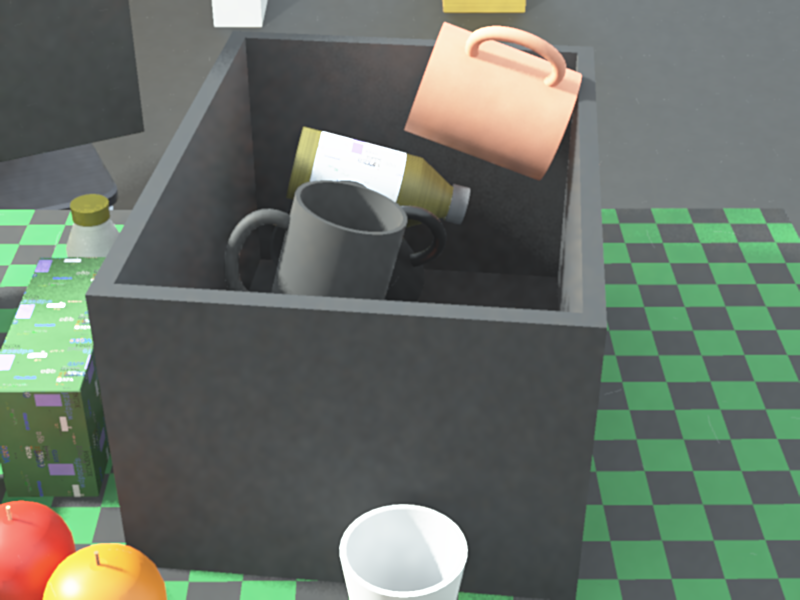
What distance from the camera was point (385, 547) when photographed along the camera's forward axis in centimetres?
79.9

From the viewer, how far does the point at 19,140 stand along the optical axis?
1.104m

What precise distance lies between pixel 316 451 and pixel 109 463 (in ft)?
0.759

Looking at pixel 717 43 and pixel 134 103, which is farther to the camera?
pixel 717 43

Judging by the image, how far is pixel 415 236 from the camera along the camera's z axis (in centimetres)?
114.5

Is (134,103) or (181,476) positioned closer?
(181,476)

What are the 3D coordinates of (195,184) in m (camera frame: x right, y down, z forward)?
(-0.148, -0.084, 0.923)

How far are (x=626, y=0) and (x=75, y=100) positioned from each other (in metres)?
3.390

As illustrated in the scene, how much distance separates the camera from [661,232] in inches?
48.22

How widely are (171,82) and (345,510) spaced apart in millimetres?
3036

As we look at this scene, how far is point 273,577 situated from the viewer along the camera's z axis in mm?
852

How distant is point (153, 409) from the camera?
0.781 meters

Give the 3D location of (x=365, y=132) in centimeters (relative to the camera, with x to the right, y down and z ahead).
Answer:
(-3.0, -14.4, 109.3)

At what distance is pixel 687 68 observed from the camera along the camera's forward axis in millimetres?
3774

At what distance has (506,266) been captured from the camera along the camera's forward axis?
3.782 ft

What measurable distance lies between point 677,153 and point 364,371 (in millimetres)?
2715
